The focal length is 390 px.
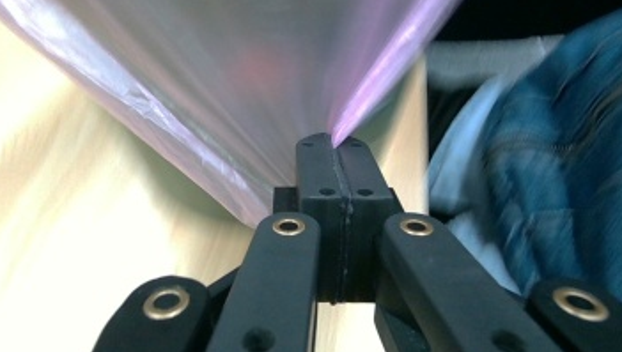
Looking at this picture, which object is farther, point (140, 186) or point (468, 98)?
point (468, 98)

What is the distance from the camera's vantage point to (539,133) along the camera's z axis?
0.274m

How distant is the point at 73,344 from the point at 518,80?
1.175ft

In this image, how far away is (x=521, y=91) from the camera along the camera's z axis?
310mm

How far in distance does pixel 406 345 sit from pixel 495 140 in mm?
247

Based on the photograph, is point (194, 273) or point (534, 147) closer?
point (194, 273)

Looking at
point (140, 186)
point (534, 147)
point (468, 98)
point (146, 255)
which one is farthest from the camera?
point (468, 98)

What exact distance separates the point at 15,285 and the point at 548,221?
297 mm

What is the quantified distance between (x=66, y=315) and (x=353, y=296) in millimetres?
157

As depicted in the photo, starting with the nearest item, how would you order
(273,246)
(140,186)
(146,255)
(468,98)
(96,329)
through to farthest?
(273,246) < (96,329) < (146,255) < (140,186) < (468,98)

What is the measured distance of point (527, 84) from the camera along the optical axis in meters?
0.316

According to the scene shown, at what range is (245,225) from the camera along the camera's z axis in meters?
0.212

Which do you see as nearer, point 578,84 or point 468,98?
point 578,84

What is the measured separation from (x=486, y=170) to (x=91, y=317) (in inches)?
10.16

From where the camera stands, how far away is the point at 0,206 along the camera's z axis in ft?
0.719

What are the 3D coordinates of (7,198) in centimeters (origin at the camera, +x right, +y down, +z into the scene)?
(-18.2, 1.4, 22.3)

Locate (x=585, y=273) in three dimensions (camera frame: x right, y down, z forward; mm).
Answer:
(149, 53, 215)

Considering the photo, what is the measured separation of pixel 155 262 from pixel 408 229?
0.159 meters

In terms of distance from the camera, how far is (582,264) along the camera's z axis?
0.218m

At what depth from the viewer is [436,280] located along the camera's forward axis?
6.1 cm

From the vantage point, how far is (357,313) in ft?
0.584

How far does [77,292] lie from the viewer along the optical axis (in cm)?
18.5

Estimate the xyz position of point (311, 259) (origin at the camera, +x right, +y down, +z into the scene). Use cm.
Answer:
(0.0, 1.4, 6.7)
